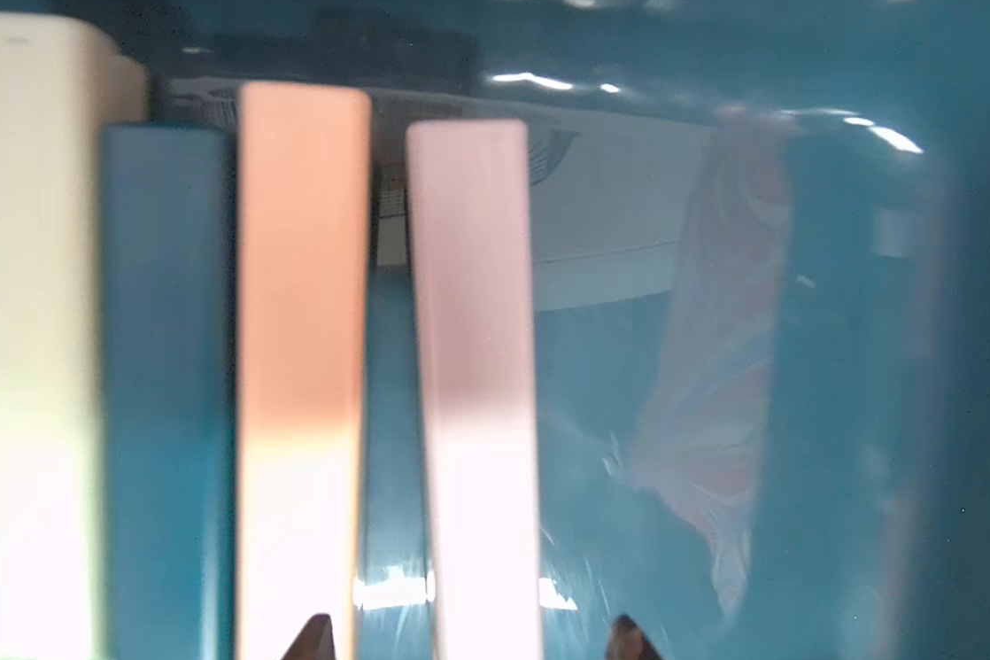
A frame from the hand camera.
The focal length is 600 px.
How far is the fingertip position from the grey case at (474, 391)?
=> 6 cm
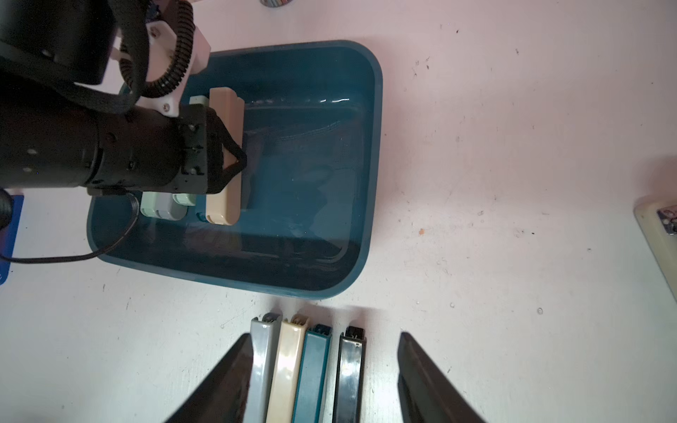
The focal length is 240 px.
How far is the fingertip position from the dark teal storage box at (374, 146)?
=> 17 cm
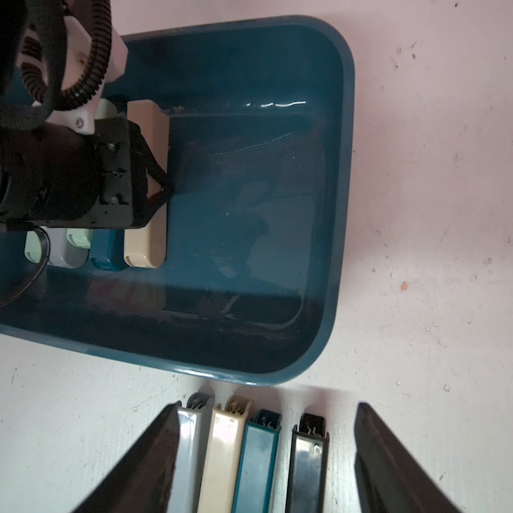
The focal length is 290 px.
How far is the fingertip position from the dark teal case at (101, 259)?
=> 25 cm
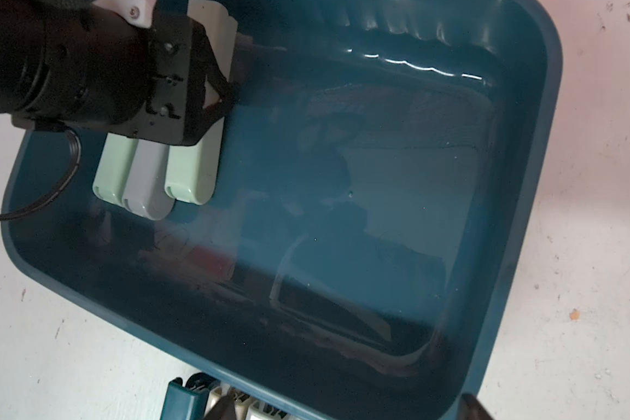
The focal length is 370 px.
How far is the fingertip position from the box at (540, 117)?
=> 16 cm
